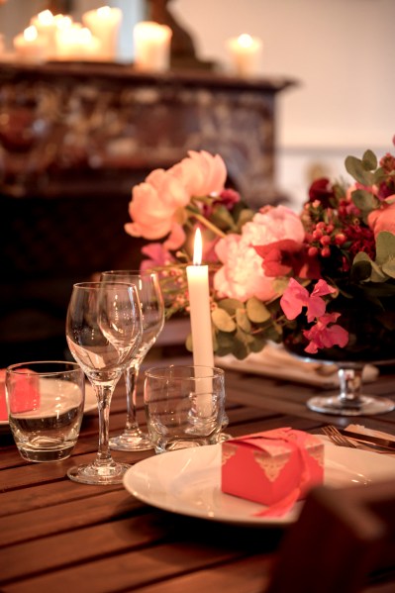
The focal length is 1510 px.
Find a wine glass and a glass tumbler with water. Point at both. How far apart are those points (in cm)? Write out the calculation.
Wine glass: pixel (102, 357), depth: about 139.7 cm
Glass tumbler with water: pixel (45, 408), depth: about 147.2 cm
Gap across the image: about 8.0 cm
Depth gap = 147.2 - 139.7 = 7.5 cm
Distance = sqrt(gap across the image^2 + depth gap^2) = sqrt(8.0^2 + 7.5^2) = 11.0 cm
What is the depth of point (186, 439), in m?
1.448
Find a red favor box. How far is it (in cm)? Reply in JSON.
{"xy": [271, 465], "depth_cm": 126.3}
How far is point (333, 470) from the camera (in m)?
1.361
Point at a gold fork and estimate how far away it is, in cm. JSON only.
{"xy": [338, 437], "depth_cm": 146.3}
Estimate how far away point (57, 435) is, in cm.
146.7
